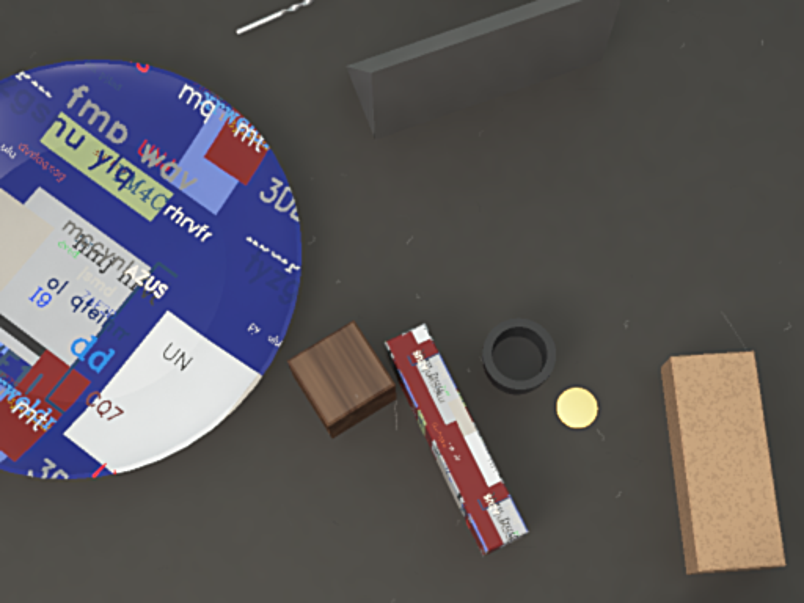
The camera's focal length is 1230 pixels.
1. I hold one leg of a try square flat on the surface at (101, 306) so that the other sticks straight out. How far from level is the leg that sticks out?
90°.
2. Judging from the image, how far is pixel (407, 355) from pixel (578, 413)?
3.7 inches.
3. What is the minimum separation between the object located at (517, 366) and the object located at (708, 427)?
2.2 inches.
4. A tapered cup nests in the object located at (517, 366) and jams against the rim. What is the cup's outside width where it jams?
1.1 inches.
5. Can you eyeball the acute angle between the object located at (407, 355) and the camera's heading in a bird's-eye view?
24°.
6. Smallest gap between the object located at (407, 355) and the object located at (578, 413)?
1.7 inches.
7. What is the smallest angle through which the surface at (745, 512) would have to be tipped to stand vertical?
90°.
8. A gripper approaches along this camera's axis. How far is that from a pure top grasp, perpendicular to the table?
16°.
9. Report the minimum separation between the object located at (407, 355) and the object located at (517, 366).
0.7 inches.
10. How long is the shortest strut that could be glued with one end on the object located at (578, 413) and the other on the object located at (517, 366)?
0.4 inches.
